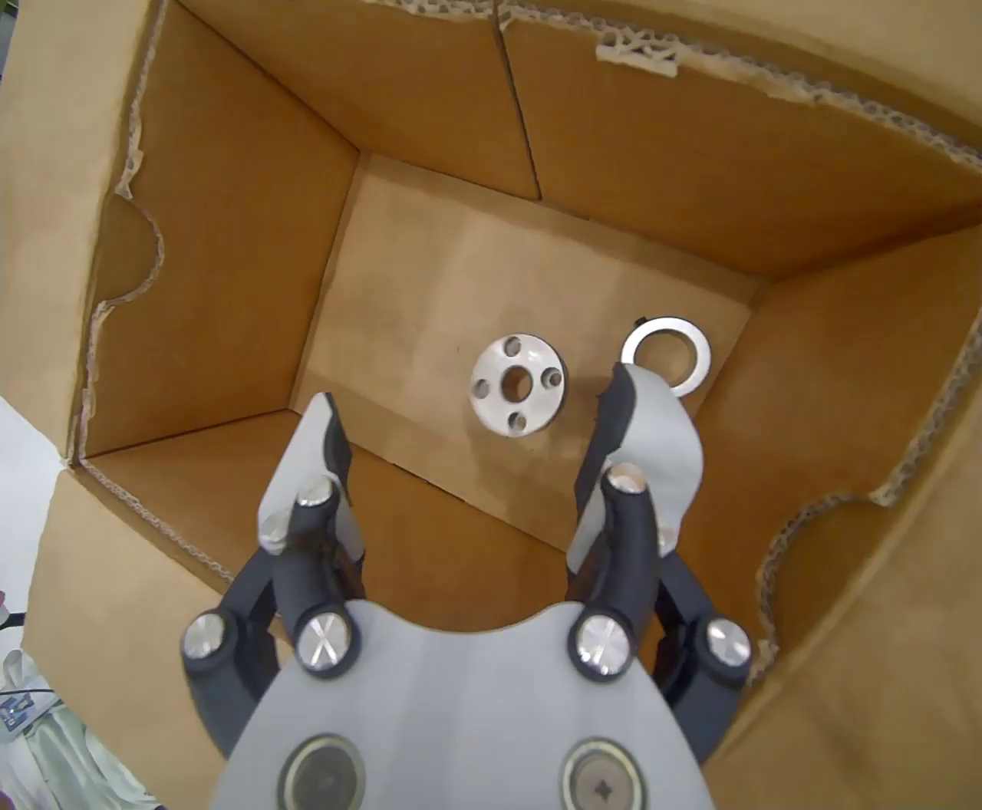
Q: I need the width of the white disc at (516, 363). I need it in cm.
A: 6.7 centimeters
